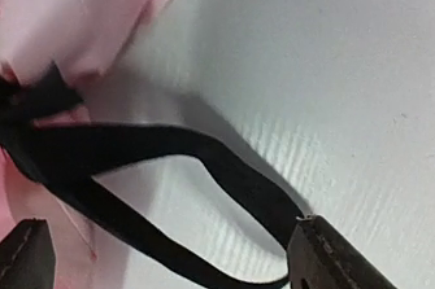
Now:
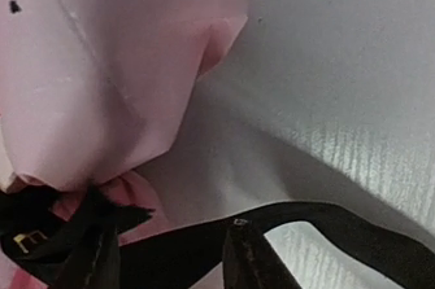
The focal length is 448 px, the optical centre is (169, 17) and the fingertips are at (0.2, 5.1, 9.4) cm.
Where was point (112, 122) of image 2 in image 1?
[74, 28]
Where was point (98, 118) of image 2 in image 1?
[63, 24]
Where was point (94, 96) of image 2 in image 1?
[66, 6]
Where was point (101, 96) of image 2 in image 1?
[71, 8]
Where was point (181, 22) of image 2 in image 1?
out of view
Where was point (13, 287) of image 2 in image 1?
out of view
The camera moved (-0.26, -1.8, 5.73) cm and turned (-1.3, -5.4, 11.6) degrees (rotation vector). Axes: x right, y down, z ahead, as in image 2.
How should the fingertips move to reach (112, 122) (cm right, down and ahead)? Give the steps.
Match in image 1: (74, 28)
Lens distortion: small
Corrected for the turn = (74, 28) rotated by (1.3, 5.4, -11.6) degrees = (120, 32)
Shift in y = 32 − 122 = -90 px
Pixels from centre = 32 − 17 = 15 px
Depth = (focal length × move down − pixels from centre × move ahead) ÷ shift = (448 × (-1.8) − 15 × 5.73) ÷ (-90) = (-806.4 − 85.95) ÷ (-90) = -892.35 ÷ (-90) = 9.9 cm
Right of the camera = (x − centre x) × depth ÷ focal length = (112 − 169) × 9.9 ÷ 448 = -1.3 cm
Down from the camera = (y − centre y) × depth ÷ focal length = (122 − 17) × 9.9 ÷ 448 = 2.3 cm
From the fingertips = (right, down, depth) − fingertips = (-1.3, 2.3, 9.9) − (0.2, 5.1, 9.4) = (-1.5, -2.8, 0.5) cm
Is that point where the fingertips would close? no
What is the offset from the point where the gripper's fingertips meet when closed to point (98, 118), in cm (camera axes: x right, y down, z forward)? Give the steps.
Match in image 1: (63, 24)
Lens distortion: small
Corrected for the turn = (63, 24) rotated by (1.3, 5.4, -11.6) degrees = (109, 30)
Shift in y = 30 − 118 = -88 px
Pixels from centre = 30 − 17 = 13 px
Depth = (focal length × move down − pixels from centre × move ahead) ÷ shift = (448 × (-1.8) − 13 × 5.73) ÷ (-88) = (-806.4 − 74.49) ÷ (-88) = -880.89 ÷ (-88) = 10.0 cm
Right of the camera = (x − centre x) × depth ÷ focal length = (98 − 169) × 10.0 ÷ 448 = -1.6 cm
Down from the camera = (y − centre y) × depth ÷ focal length = (118 − 17) × 10.0 ÷ 448 = 2.3 cm
From the fingertips = (right, down, depth) − fingertips = (-1.6, 2.3, 10.0) − (0.2, 5.1, 9.4) = (-1.8, -2.8, 0.6) cm
Is that point where the fingertips would close? no
